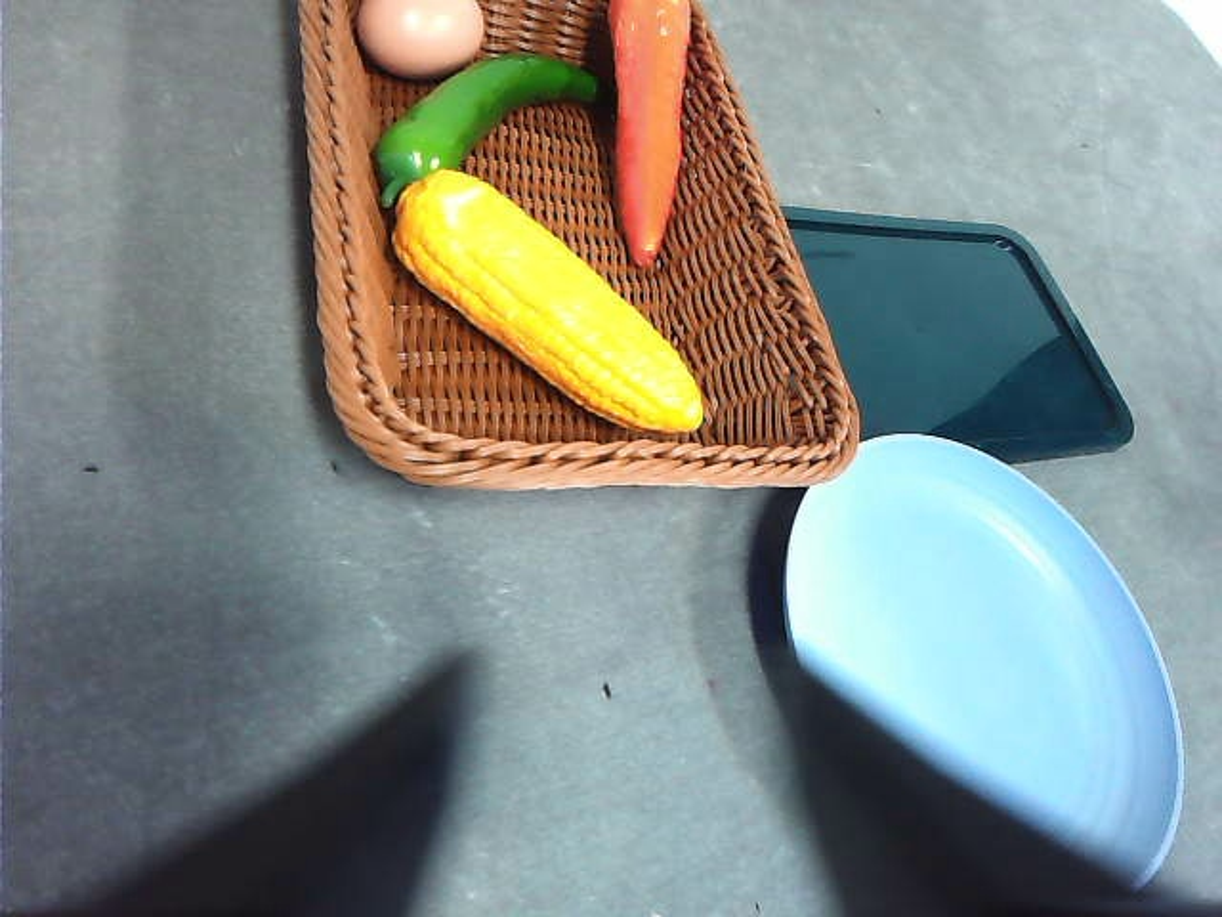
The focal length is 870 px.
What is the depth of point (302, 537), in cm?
29.4
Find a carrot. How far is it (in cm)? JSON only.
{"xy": [650, 117], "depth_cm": 40.3}
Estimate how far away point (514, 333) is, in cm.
32.2
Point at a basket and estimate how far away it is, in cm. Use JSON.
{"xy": [361, 362], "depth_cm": 26.0}
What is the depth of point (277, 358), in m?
0.32
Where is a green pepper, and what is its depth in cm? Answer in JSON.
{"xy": [457, 113], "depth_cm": 36.8}
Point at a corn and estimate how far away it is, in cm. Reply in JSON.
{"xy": [545, 300], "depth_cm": 31.7}
